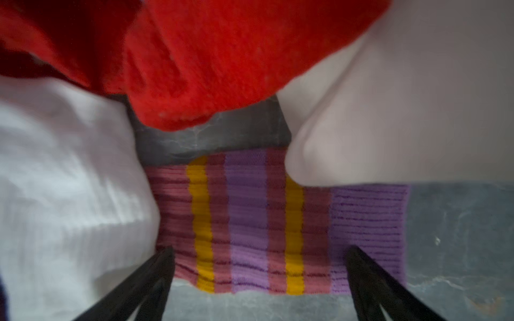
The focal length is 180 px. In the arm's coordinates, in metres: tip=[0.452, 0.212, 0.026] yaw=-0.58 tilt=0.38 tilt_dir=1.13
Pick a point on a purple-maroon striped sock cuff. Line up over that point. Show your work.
Purple-maroon striped sock cuff: pixel (278, 222)
Spot straight below the gripper: (259, 253)
Error right in the picture ≈ 0.011 m
Error up in the picture ≈ 0.017 m
Picture right, in the arm's axes = (cos(yaw), sin(yaw)) = (cos(-0.58), sin(-0.58)) = (0.836, -0.548)
Picture up, in the arm's axes = (-sin(yaw), cos(yaw)) = (0.548, 0.836)
Move = error right × picture right + error up × picture up = 0.011 × (0.836, -0.548) + 0.017 × (0.548, 0.836) = (0.019, 0.008) m
Target = tip + move = (0.452, 0.212) + (0.019, 0.008) = (0.471, 0.220) m
Length of the move = √(0.019² + 0.008²) = 0.021 m
Lined up before moving (within 0.02 m)? 0.021 ≥ 0.02, so no
